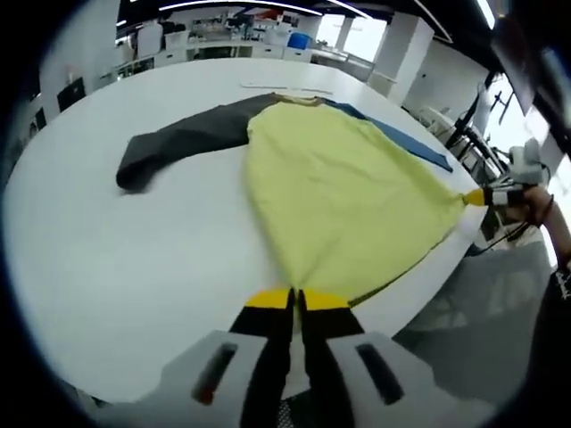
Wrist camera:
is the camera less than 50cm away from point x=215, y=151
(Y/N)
Y

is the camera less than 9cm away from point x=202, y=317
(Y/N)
N

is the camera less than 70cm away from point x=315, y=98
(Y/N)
Y

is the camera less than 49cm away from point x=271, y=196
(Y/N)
Y

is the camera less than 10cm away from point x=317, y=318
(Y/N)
Y

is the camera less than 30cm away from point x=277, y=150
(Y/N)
Y

